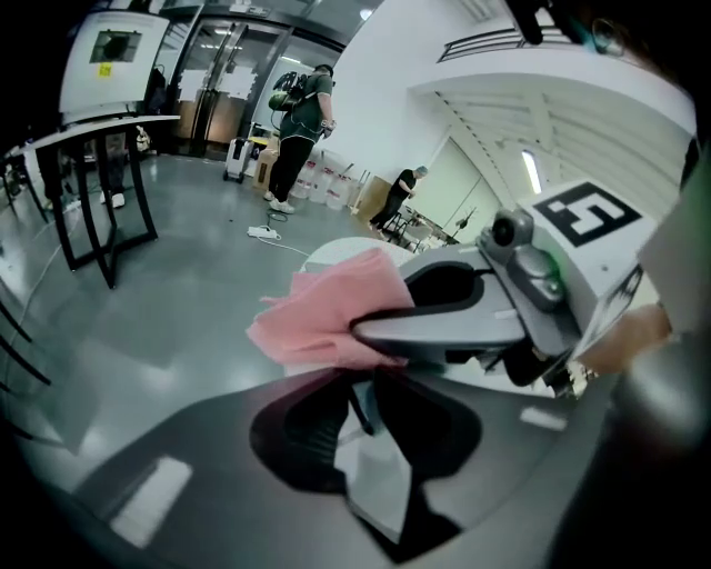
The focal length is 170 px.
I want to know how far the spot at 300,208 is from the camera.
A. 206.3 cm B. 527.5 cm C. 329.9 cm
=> A.
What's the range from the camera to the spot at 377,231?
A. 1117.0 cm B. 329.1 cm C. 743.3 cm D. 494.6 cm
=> B.
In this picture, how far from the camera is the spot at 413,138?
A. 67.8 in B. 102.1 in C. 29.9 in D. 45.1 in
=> B.
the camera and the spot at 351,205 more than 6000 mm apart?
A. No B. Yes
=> A.
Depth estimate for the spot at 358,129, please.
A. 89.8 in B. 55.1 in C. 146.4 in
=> A.
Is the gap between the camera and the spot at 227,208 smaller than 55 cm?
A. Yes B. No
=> B.
